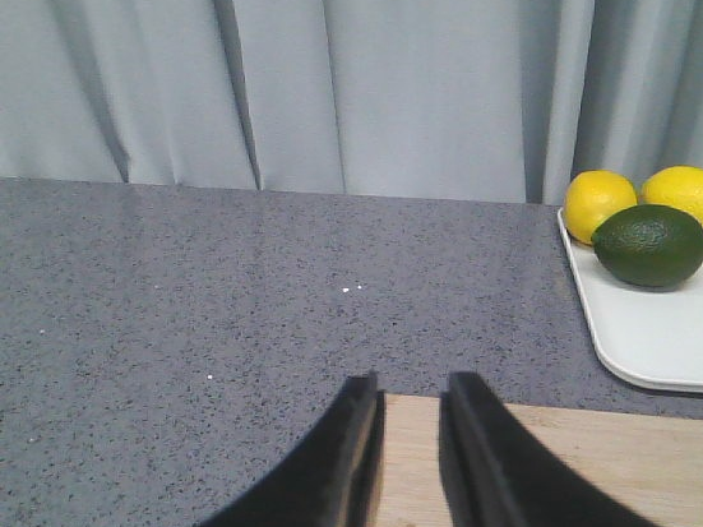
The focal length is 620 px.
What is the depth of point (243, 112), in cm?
61.8
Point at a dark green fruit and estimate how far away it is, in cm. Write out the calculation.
Location: (651, 245)
Edge pixels: (650, 204), (650, 286)
Span in pixels = 286 - 204 = 82 px
Physical span: about 6.4 cm
Depth = focal length * physical span / span in pixels = 620 * 6.4 / 82 = 48.4 cm
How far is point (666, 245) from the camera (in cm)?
47.9
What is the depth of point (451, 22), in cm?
56.5
